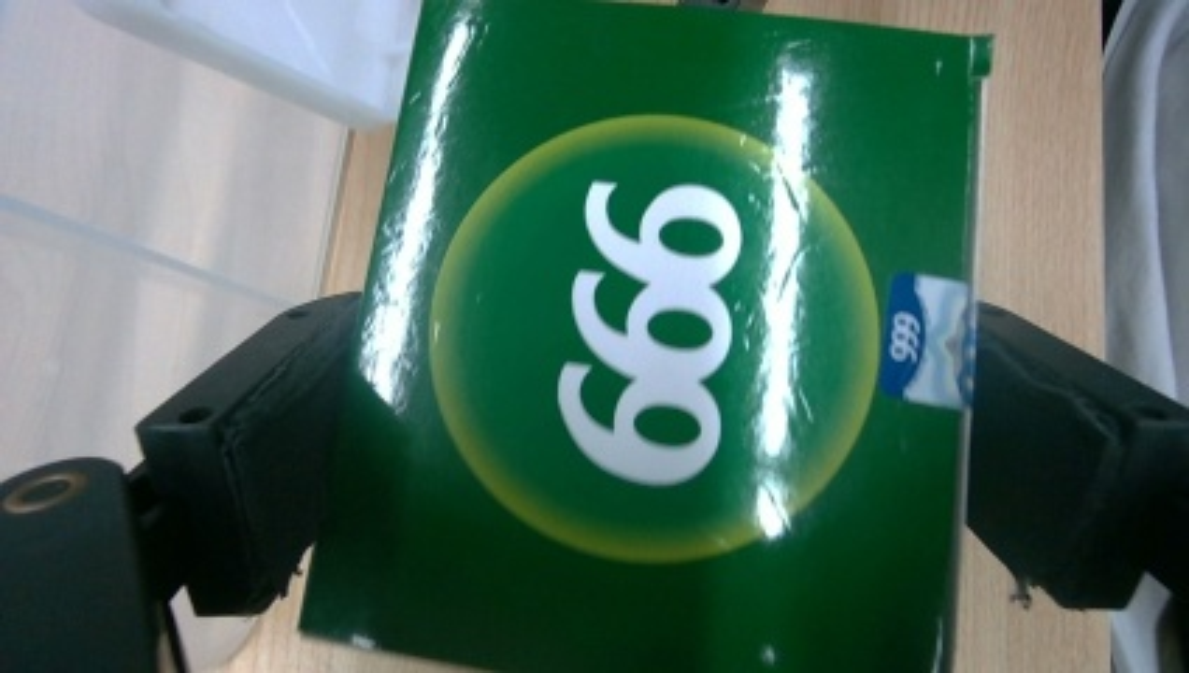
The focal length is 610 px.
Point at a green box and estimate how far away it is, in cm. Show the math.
Pixel: (646, 480)
Opposite edges: (363, 325), (967, 360)
Apparent span = √((967 - 363)² + (360 - 325)²) = 605 px
Actual span ≈ 6.9 cm
Depth = focal length × actual span / apparent span = 610 × 6.9 / 605 = 7.0 cm
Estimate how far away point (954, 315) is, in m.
0.068
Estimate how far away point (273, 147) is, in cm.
16.5
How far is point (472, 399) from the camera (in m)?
0.070
